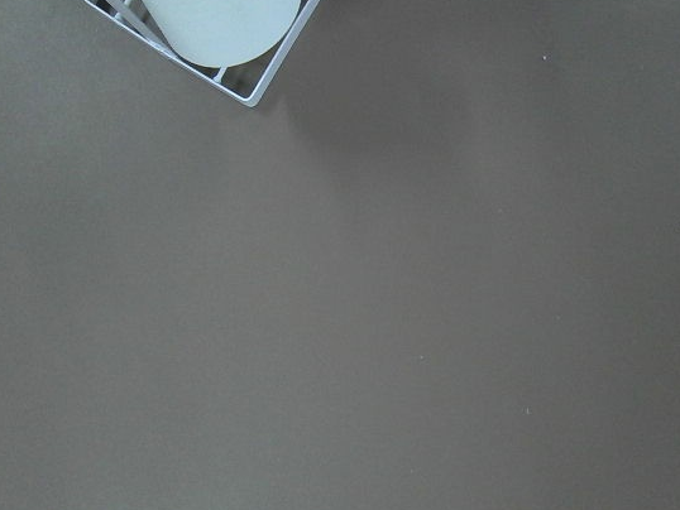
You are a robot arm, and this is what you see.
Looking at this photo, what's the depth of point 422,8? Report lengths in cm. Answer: 37.7 cm
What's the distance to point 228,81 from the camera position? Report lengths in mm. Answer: 386 mm
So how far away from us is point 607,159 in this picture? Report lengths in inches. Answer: 14.3 in
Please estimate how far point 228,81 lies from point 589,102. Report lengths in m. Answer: 0.230 m
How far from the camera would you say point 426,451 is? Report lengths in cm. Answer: 36.9 cm
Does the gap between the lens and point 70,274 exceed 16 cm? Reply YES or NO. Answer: YES
